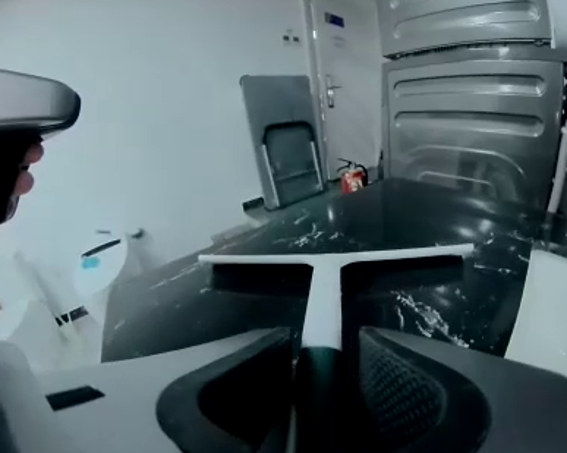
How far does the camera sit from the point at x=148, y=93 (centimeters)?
Looks like 133.9 cm.

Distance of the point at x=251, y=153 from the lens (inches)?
72.6 in or so.

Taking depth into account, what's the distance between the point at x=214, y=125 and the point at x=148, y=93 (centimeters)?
About 53.5 cm apart.

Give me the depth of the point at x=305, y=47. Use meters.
Maybe 1.721 m.

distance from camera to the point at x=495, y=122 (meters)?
Estimated at 0.342 m.

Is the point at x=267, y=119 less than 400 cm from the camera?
yes

